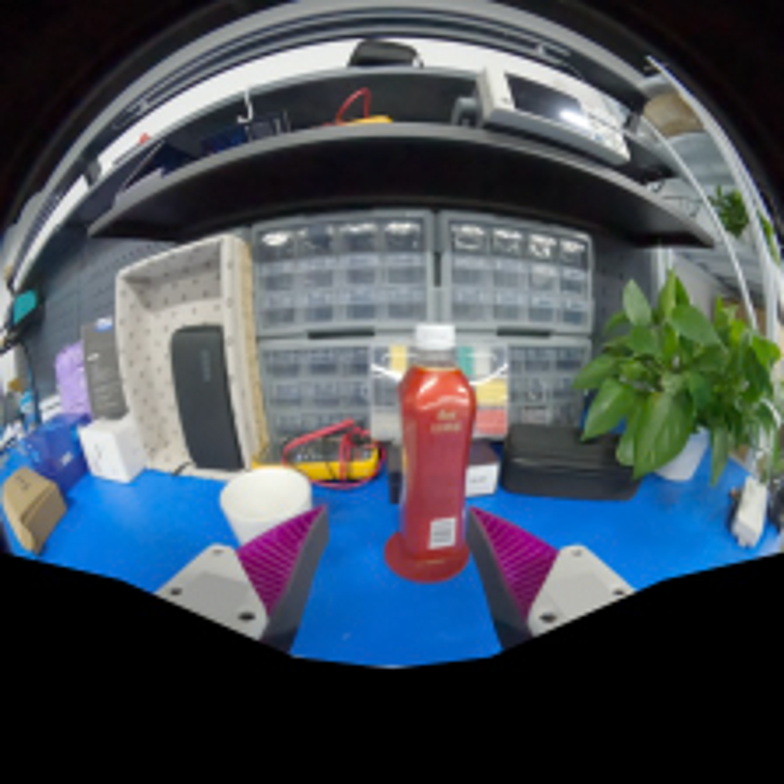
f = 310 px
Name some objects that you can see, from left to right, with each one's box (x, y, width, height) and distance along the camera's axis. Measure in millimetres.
black rectangular speaker: [172, 326, 73, 143], 353 mm
clear plastic drawer cabinet: [252, 210, 182, 126], 415 mm
clear plastic drawer cabinet: [259, 340, 112, 118], 466 mm
yellow multimeter: [287, 438, 91, 45], 399 mm
red juice bottle: [385, 322, 91, 259], 211 mm
clear plastic drawer cabinet: [438, 214, 157, 122], 418 mm
small white box: [466, 441, 34, 56], 363 mm
black case: [500, 424, 140, 76], 346 mm
clear plastic drawer cabinet: [508, 336, 84, 91], 473 mm

